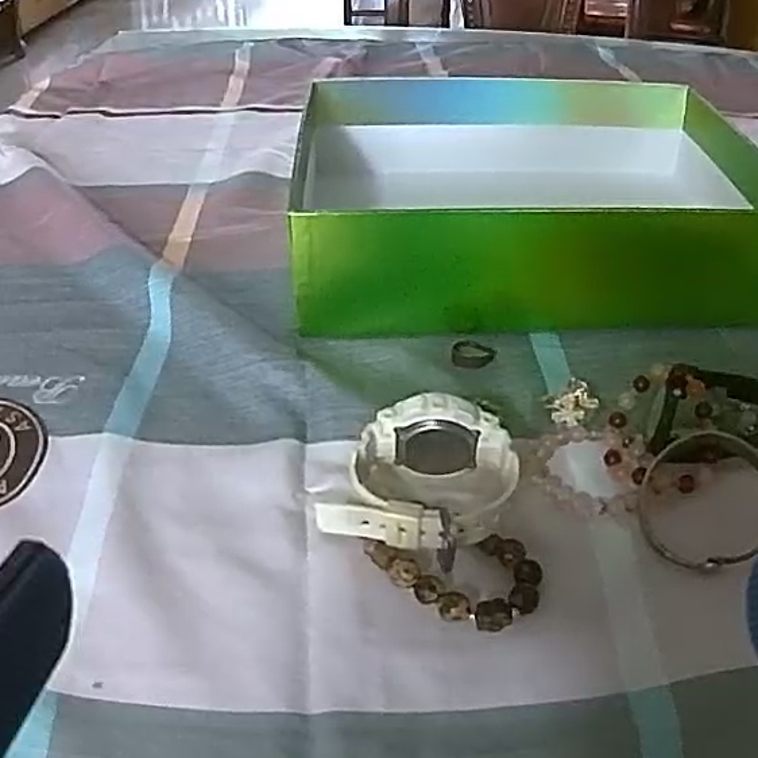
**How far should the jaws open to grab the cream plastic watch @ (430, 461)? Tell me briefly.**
Best guess: 6 cm.

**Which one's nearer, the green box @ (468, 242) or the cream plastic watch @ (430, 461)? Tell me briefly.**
It's the cream plastic watch.

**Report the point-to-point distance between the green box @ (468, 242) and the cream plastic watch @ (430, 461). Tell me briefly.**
Around 11 cm.

